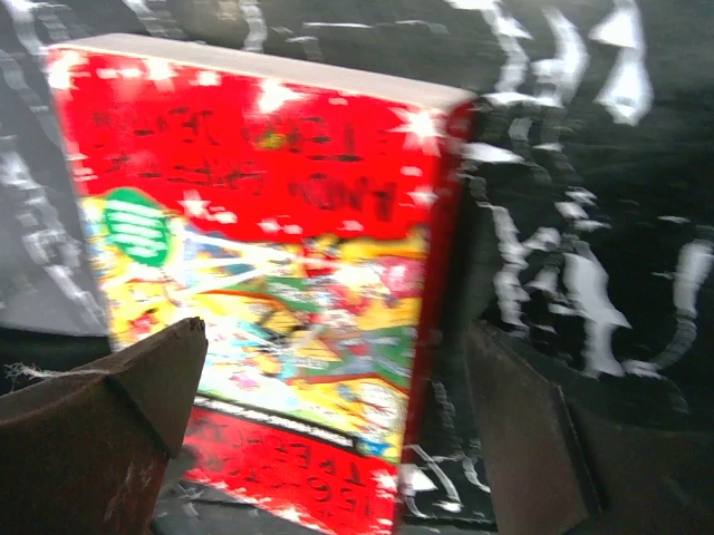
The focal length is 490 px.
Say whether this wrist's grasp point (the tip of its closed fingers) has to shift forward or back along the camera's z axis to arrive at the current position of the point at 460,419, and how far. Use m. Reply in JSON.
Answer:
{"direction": "forward", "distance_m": 0.027}

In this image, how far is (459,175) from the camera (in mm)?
129

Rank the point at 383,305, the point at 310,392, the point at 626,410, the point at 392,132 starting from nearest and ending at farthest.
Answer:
the point at 626,410 → the point at 392,132 → the point at 383,305 → the point at 310,392

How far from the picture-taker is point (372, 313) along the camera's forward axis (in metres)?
0.144

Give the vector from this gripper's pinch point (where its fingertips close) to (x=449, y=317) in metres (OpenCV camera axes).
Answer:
(0.038, -0.003, 0.007)

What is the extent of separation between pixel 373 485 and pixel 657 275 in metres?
0.128

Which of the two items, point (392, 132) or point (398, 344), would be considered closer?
point (392, 132)

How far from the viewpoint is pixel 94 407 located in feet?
0.280

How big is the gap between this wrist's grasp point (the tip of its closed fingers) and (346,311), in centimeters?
0.7

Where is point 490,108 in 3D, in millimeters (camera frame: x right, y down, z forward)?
(33, -39, 119)

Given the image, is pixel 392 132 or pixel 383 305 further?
pixel 383 305

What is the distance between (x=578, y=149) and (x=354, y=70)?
2.42 inches

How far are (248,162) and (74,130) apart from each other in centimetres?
7.1

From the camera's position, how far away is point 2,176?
0.909 feet

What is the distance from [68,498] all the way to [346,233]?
0.086 meters

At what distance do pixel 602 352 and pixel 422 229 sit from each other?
0.063 m

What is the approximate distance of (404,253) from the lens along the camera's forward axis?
0.128m

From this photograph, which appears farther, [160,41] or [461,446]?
[461,446]

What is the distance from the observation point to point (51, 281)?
0.311 meters

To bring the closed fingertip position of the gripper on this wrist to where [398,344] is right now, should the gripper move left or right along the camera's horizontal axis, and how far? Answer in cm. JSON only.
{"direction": "right", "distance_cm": 2.0}

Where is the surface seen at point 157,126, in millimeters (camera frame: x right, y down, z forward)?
(-61, -43, 148)

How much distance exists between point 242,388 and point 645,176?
15.7 centimetres

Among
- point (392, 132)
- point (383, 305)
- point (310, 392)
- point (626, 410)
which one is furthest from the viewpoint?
point (310, 392)

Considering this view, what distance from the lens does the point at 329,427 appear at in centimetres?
18.2

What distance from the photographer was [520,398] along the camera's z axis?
0.099 m

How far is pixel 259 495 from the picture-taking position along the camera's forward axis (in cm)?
22.8

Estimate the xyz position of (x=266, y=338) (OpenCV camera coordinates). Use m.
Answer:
(-0.033, 0.026, 0.174)
